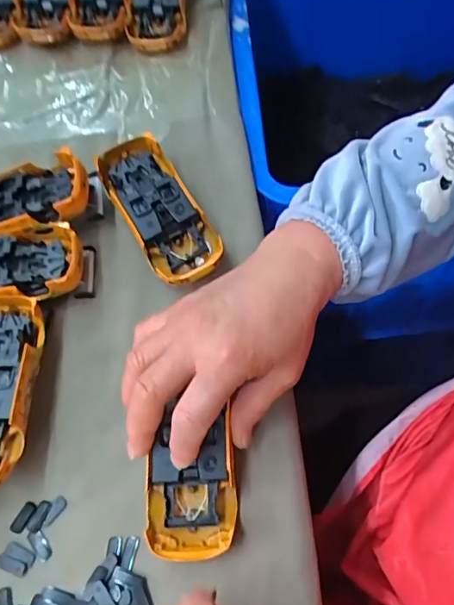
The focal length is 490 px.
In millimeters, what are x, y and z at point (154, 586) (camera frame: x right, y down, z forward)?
(-42, 166, 281)

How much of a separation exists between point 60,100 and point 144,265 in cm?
19.6

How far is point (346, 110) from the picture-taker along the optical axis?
79.1 centimetres

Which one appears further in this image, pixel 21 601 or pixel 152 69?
pixel 152 69

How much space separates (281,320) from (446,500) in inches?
8.29

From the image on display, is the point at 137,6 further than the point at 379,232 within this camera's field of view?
Yes

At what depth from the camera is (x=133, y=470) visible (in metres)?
0.309

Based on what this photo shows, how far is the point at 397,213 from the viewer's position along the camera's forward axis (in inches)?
12.07

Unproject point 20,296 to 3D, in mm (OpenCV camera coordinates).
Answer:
(-143, -4, 346)

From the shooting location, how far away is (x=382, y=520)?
410 mm

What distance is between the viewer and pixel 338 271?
0.294 m

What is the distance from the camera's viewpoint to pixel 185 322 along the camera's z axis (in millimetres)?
278

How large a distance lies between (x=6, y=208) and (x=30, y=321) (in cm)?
9.5

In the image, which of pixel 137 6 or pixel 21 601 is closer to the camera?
pixel 21 601

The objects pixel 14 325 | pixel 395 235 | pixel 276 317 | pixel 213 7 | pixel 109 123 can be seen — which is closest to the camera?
pixel 276 317

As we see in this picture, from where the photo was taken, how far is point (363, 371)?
1.001m

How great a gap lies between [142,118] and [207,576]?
0.371 metres

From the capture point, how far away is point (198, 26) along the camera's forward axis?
1.596 feet

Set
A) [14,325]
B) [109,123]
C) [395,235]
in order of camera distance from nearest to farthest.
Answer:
[395,235] → [14,325] → [109,123]

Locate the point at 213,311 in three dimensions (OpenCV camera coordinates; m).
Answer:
(-0.007, 0.005, 0.272)

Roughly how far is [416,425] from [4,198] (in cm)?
39.3

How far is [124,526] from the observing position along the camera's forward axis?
29.9 centimetres

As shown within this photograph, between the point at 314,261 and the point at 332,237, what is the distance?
20mm
